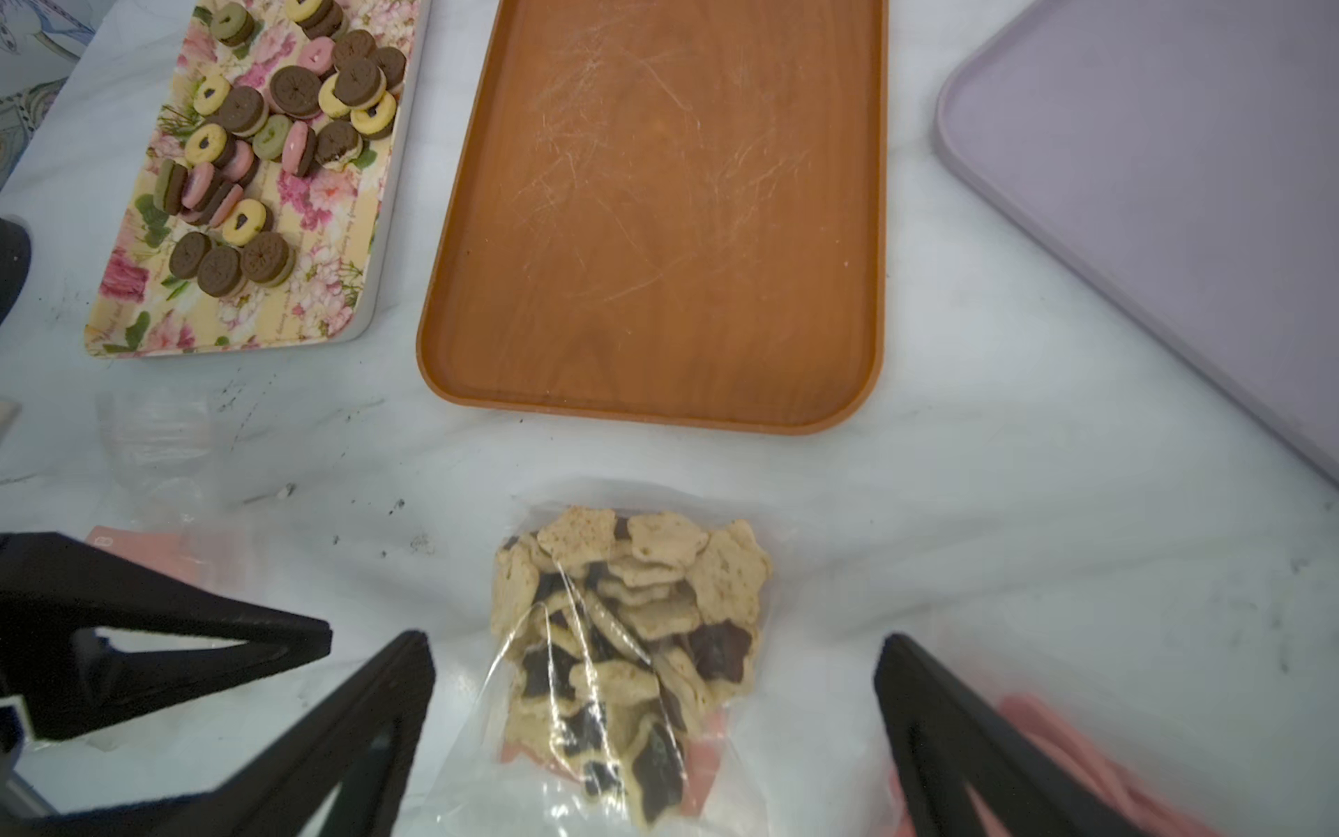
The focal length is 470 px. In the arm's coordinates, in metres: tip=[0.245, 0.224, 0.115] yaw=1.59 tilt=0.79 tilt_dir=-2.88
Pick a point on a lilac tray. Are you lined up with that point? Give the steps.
Lilac tray: at (1160, 181)
Where the gripper would land, going straight down: (705, 622)
Offset right in the picture ≈ 0.186 m
Offset up in the picture ≈ 0.156 m
Picture right, in the arm's axes = (cos(yaw), sin(yaw)) = (cos(1.59), sin(1.59)) = (-0.019, 1.000)
Picture up, in the arm's axes = (-sin(yaw), cos(yaw)) = (-1.000, -0.019)
Move = offset right · picture right + offset up · picture up = 0.186 · (-0.019, 1.000) + 0.156 · (-1.000, -0.019) = (-0.160, 0.183) m
New position = tip + move = (0.245, 0.224) + (-0.160, 0.183) = (0.085, 0.407) m
Distance to move = √((-0.160)² + 0.183²) = 0.243 m
Lined up (within 0.02 m)? 0.243 ≥ 0.02, so no
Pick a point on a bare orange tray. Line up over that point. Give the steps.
Bare orange tray: at (653, 218)
Where the gripper would land, going straight down: (705, 622)
Offset right in the picture ≈ -0.026 m
Offset up in the picture ≈ 0.175 m
Picture right, in the arm's axes = (cos(yaw), sin(yaw)) = (cos(1.59), sin(1.59)) = (-0.019, 1.000)
Picture up, in the arm's axes = (-sin(yaw), cos(yaw)) = (-1.000, -0.019)
Move = offset right · picture right + offset up · picture up = -0.026 · (-0.019, 1.000) + 0.175 · (-1.000, -0.019) = (-0.175, -0.029) m
New position = tip + move = (0.245, 0.224) + (-0.175, -0.029) = (0.070, 0.195) m
Distance to move = √((-0.175)² + (-0.029)²) = 0.177 m
Lined up to begin with (within 0.02 m)? 0.177 ≥ 0.02, so no
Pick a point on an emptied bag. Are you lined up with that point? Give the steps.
Emptied bag: at (151, 435)
Where the gripper would land, going straight down: (705, 622)
Offset right in the picture ≈ -0.339 m
Offset up in the picture ≈ 0.084 m
Picture right, in the arm's axes = (cos(yaw), sin(yaw)) = (cos(1.59), sin(1.59)) = (-0.019, 1.000)
Picture up, in the arm's axes = (-sin(yaw), cos(yaw)) = (-1.000, -0.019)
Move = offset right · picture right + offset up · picture up = -0.339 · (-0.019, 1.000) + 0.084 · (-1.000, -0.019) = (-0.078, -0.341) m
New position = tip + move = (0.245, 0.224) + (-0.078, -0.341) = (0.167, -0.117) m
Distance to move = √((-0.078)² + (-0.341)²) = 0.350 m
Lined up (within 0.02 m)? 0.350 ≥ 0.02, so no
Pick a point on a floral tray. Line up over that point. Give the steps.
Floral tray: at (334, 218)
Where the gripper would land, going straight down: (705, 622)
Offset right in the picture ≈ -0.231 m
Offset up in the picture ≈ 0.207 m
Picture right, in the arm's axes = (cos(yaw), sin(yaw)) = (cos(1.59), sin(1.59)) = (-0.019, 1.000)
Picture up, in the arm's axes = (-sin(yaw), cos(yaw)) = (-1.000, -0.019)
Move = offset right · picture right + offset up · picture up = -0.231 · (-0.019, 1.000) + 0.207 · (-1.000, -0.019) = (-0.203, -0.235) m
New position = tip + move = (0.245, 0.224) + (-0.203, -0.235) = (0.042, -0.011) m
Distance to move = √((-0.203)² + (-0.235)²) = 0.311 m
Lined up to begin with (within 0.02 m)? 0.311 ≥ 0.02, so no
